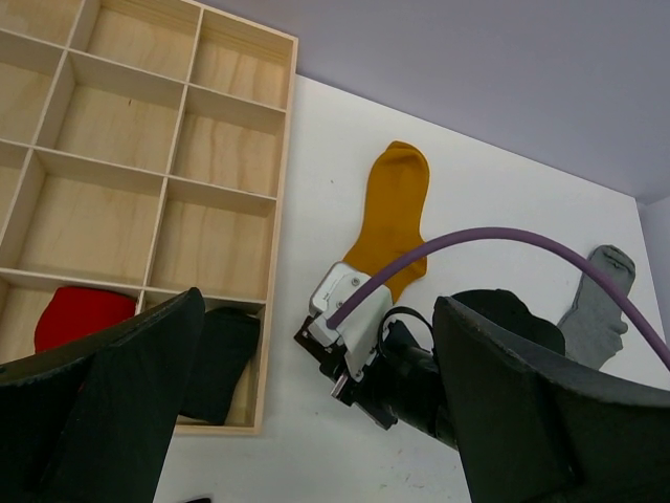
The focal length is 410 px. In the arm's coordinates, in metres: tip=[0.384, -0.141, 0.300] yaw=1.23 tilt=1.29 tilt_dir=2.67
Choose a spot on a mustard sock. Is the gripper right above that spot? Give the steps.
Mustard sock: pixel (393, 214)
Where the gripper would land: (216, 367)
Offset right in the image ≈ 0.201 m
Offset up in the image ≈ 0.203 m
Image right, in the arm's axes = (cos(yaw), sin(yaw)) = (cos(1.23), sin(1.23)) = (0.334, 0.942)
Image up, in the arm's axes = (-sin(yaw), cos(yaw)) = (-0.942, 0.334)
Move = offset right × image right + offset up × image up = 0.201 × (0.334, 0.942) + 0.203 × (-0.942, 0.334) = (-0.124, 0.257) m
Target = tip + move = (0.384, -0.141) + (-0.124, 0.257) = (0.260, 0.116) m
Length of the move = √((-0.124)² + 0.257²) = 0.285 m
Lined up (within 0.02 m)? 0.285 ≥ 0.02, so no
